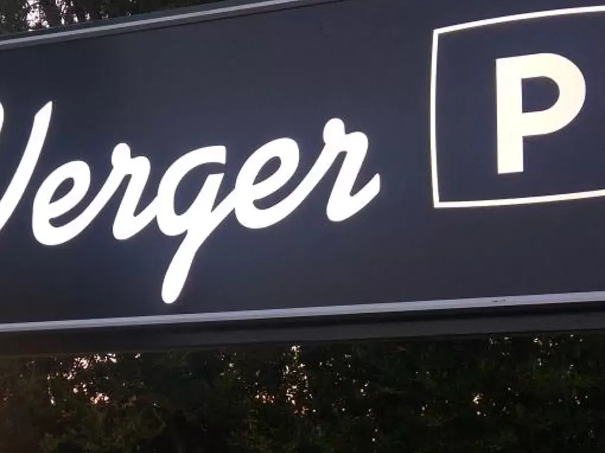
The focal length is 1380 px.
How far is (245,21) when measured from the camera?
3.95 meters

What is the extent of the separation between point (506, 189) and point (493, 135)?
15 cm

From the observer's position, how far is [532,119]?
3.56 metres

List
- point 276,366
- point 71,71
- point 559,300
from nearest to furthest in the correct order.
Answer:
1. point 559,300
2. point 71,71
3. point 276,366

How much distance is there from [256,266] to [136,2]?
4969 mm

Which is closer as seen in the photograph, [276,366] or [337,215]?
[337,215]

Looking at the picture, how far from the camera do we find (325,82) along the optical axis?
381 centimetres

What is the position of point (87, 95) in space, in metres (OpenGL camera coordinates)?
(-0.62, 0.38, -4.00)

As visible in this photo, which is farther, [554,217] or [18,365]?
[18,365]

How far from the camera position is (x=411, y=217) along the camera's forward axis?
11.7ft

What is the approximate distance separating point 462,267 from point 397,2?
78cm

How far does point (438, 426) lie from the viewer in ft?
23.1

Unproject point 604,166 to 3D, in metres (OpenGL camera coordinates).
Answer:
(0.71, 0.14, -3.46)

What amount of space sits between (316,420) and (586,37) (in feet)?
14.7

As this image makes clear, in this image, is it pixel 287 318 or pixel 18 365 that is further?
pixel 18 365

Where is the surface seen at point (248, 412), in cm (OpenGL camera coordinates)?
(-31, -107, -796)

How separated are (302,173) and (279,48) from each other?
40 centimetres

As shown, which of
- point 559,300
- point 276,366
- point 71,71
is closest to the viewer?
point 559,300

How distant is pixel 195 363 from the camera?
27.2ft

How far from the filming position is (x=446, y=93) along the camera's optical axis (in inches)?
145

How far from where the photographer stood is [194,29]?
13.1ft

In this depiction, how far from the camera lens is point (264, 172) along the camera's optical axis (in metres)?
3.75

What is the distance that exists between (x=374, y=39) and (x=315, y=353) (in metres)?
4.21
